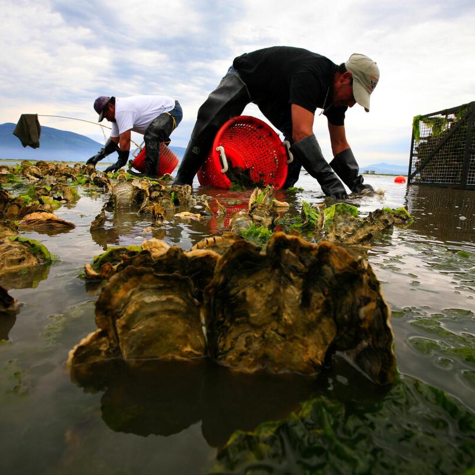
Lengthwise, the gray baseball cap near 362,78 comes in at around 0.25 m.
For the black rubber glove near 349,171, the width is 0.12 m.
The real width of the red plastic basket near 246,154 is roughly 0.42 m.
